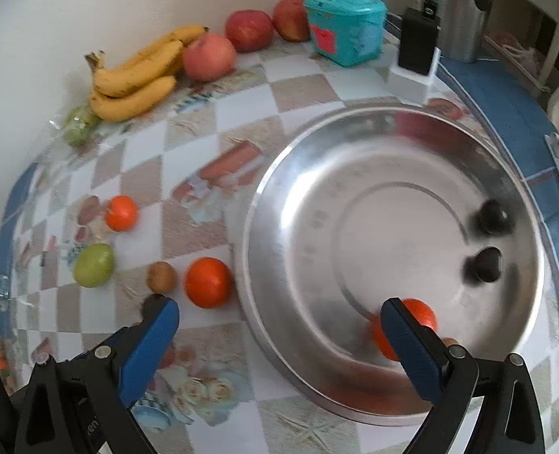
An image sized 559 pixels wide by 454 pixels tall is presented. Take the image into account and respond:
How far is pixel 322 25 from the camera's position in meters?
0.211

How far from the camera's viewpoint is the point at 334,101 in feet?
0.749

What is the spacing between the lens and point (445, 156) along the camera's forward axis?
6.85 inches

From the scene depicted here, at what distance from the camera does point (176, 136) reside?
25.2 centimetres

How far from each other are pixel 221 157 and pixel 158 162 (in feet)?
0.263

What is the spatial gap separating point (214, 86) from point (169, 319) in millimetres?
293

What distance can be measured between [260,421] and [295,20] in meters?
0.451

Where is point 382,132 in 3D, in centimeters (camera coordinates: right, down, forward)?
(8.8, -8.1, 18.6)

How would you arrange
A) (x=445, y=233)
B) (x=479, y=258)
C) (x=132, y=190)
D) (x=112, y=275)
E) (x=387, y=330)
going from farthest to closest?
1. (x=132, y=190)
2. (x=112, y=275)
3. (x=445, y=233)
4. (x=479, y=258)
5. (x=387, y=330)

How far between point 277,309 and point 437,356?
4.16 inches

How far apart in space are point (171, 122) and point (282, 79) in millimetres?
146

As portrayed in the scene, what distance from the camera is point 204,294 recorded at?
6.01 inches

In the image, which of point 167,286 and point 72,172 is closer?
point 167,286

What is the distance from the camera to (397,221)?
0.570ft

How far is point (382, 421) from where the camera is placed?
0.320 feet

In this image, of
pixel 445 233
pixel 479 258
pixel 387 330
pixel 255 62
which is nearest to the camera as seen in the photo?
pixel 387 330

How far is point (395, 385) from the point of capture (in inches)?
4.86

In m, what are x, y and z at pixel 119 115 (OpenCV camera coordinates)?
(-0.239, -0.169, 0.284)

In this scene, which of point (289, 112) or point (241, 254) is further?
point (289, 112)

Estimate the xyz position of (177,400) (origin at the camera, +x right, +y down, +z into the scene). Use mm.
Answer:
(-83, 141, 150)

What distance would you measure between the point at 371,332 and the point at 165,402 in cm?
17.5

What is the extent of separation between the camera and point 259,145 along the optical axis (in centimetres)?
22.2

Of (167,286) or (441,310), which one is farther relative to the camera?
(167,286)
